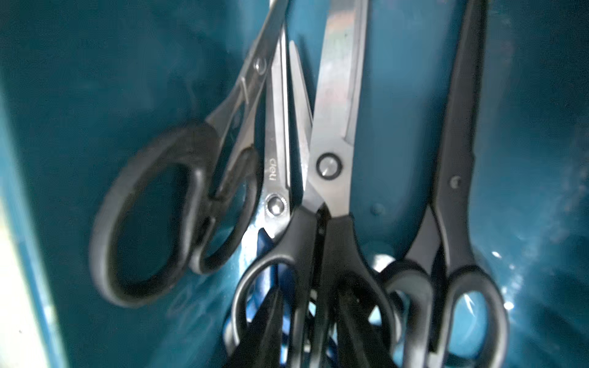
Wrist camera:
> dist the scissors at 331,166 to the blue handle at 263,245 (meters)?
0.045
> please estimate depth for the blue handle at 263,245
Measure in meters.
0.091
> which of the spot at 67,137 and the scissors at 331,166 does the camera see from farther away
scissors at 331,166
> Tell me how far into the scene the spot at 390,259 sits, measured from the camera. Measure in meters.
0.099
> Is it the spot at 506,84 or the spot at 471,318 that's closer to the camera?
spot at 506,84
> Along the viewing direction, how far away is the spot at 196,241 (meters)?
0.072
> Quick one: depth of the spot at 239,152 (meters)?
0.078
